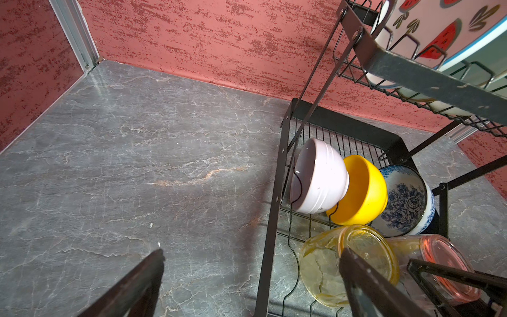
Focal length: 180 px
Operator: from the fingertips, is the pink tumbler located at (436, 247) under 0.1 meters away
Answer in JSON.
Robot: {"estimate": false}
